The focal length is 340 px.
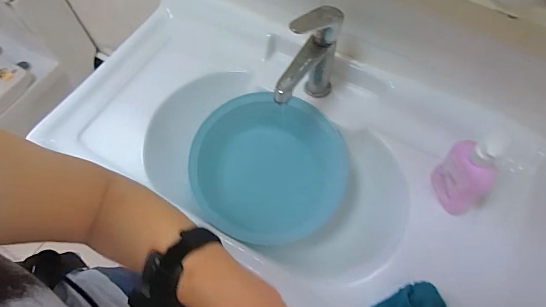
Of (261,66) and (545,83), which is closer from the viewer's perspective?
(545,83)

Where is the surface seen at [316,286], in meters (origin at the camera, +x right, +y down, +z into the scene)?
(0.069, 0.212, 0.545)

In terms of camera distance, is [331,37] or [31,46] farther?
[31,46]

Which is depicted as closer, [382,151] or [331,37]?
[331,37]

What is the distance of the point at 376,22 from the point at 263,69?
0.774ft

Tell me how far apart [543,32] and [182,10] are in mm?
644

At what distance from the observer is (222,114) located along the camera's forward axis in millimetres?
662

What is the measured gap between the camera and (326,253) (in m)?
0.620

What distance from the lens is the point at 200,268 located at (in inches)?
11.26

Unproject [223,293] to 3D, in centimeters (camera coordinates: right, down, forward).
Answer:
(-4.0, 11.3, 27.7)

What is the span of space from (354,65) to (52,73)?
1194mm

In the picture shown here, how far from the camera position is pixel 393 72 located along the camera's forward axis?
62.2 centimetres

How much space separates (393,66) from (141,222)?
512 mm

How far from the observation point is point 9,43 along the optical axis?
48.49 inches

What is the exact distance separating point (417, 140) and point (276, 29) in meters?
0.348

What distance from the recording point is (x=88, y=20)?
1.313m

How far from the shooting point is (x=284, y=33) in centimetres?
66.6

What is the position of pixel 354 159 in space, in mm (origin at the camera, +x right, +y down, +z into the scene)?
(162, 11, 669)

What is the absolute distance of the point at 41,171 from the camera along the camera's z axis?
300mm

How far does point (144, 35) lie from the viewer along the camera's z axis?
0.726m

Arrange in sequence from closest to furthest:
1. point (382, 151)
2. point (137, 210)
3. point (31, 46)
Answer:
point (137, 210) < point (382, 151) < point (31, 46)

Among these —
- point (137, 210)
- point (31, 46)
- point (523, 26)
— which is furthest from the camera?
point (31, 46)

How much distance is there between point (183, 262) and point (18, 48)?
137.3 centimetres
